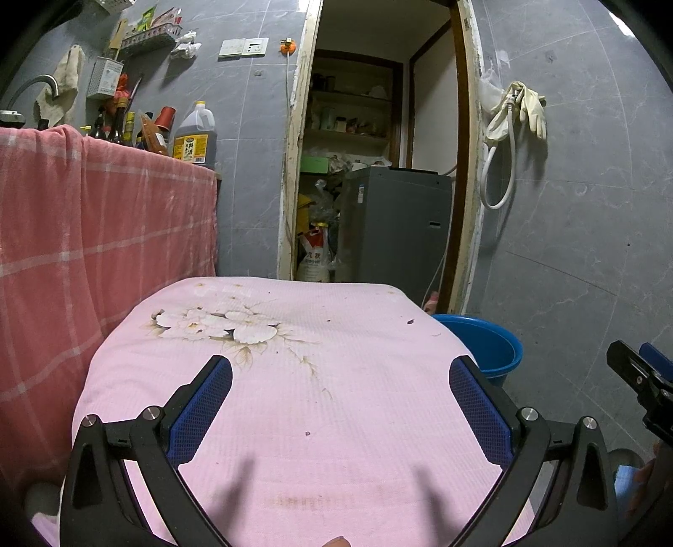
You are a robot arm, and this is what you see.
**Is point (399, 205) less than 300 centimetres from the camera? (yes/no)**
Yes.

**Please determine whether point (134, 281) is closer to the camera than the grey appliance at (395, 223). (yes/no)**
Yes.

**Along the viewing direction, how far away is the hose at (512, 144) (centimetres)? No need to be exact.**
68 centimetres.

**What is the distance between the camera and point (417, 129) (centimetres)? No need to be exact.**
167 centimetres.

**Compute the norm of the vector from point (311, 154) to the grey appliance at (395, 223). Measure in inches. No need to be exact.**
43 inches.

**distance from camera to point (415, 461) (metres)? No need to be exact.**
0.14 metres.

